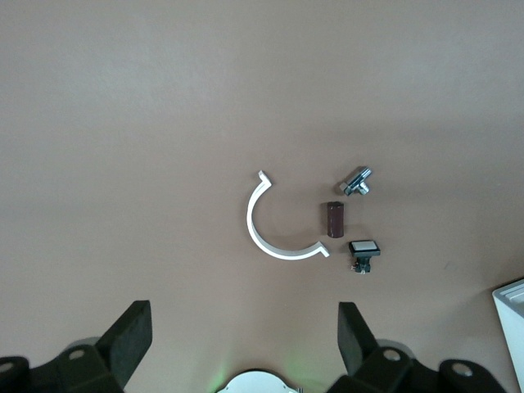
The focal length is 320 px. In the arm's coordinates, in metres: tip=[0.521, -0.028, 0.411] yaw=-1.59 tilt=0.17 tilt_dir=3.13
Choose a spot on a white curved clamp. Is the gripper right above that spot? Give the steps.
White curved clamp: at (282, 254)
Going straight down, the gripper lands at: (257, 176)
Error right in the image ≈ 0.043 m
Error up in the image ≈ -0.146 m
Image right, in the arm's axes = (cos(yaw), sin(yaw)) = (cos(-1.59), sin(-1.59)) = (-0.019, -1.000)
Image up, in the arm's axes = (-sin(yaw), cos(yaw)) = (1.000, -0.019)
Move = error right · image right + error up · image up = 0.043 · (-0.019, -1.000) + (-0.146) · (1.000, -0.019) = (-0.147, -0.040) m
Goal = tip + move = (0.521, -0.028) + (-0.147, -0.040) = (0.374, -0.068) m
Length of the move = √((-0.147)² + (-0.040)²) = 0.152 m
Lined up (within 0.02 m)? 0.152 ≥ 0.02, so no
